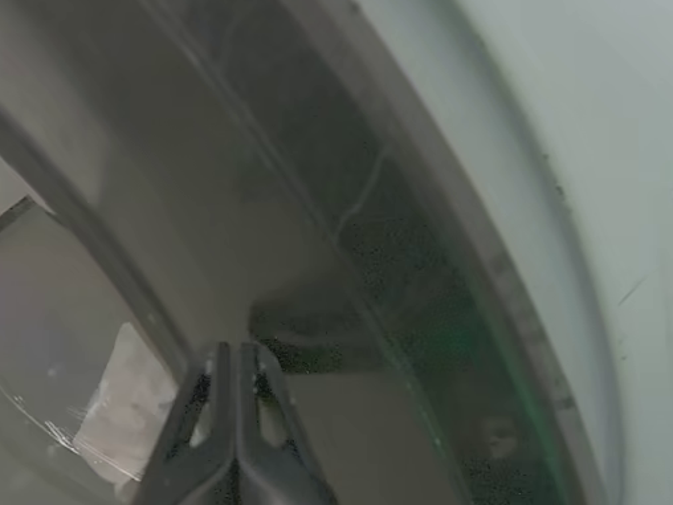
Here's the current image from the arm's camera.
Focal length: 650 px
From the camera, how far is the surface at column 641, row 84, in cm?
About 10.8 centimetres.
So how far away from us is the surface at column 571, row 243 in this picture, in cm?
About 12.1 centimetres.
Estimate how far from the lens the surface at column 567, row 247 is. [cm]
About 12.2 centimetres.
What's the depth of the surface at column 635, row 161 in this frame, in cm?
About 11.2 centimetres.
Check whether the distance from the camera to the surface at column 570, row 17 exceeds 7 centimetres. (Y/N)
Y.
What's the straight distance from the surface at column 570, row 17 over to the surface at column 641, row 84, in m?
About 0.015 metres.
